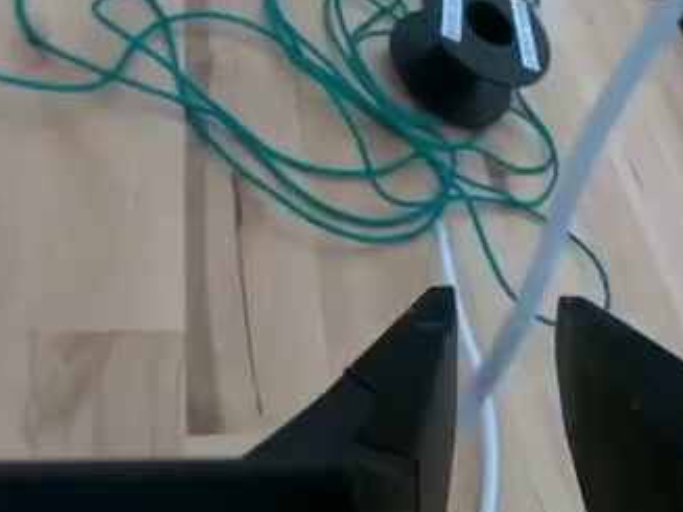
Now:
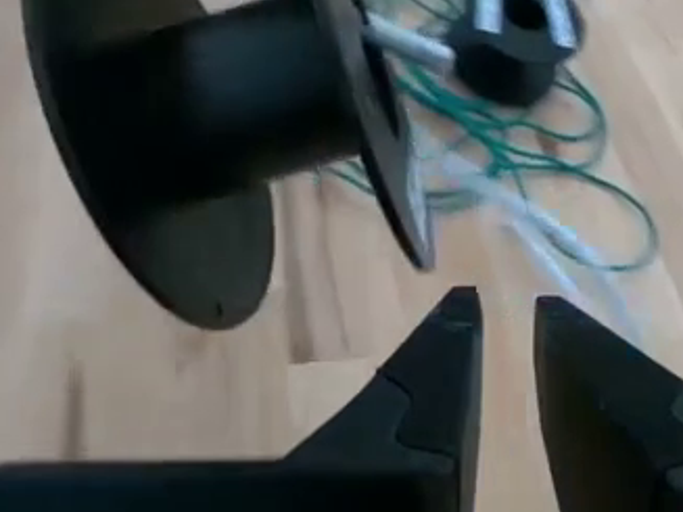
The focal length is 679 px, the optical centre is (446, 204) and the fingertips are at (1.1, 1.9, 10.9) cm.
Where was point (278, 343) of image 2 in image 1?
[173, 401]
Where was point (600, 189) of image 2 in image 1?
[550, 231]
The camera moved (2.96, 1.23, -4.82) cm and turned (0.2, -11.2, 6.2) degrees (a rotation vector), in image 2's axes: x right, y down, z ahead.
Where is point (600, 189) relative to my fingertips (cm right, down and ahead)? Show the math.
Same point in image 1: (550, 231)
Lens distortion: small
Corrected for the turn = (550, 231) rotated by (-0.2, 11.2, -6.2) degrees = (694, 215)
Disparity in x = 694 - 600 = 94 px
Pixels from centre = 694 - 446 = 248 px
Depth = (focal length * move right - pixels from centre * move ahead) / disparity = (679 * 2.96 - 248 * (-4.82)) / 94 = (2009.84 - (-1195.36)) / 94 = 3205.2 / 94 = 34.1 cm
Right of the camera = (x - centre x) * depth / focal length = (600 - 446) * 34.1 / 679 = 7.7 cm
Down from the camera = (y - centre y) * depth / focal length = (189 - 204) * 34.1 / 679 = -0.8 cm
Offset = (right, down, depth) - fingertips = (7.7, -0.8, 34.1) - (1.1, 1.9, 10.9) = (6.6, -2.7, 23.2) cm
Between the fingers? no
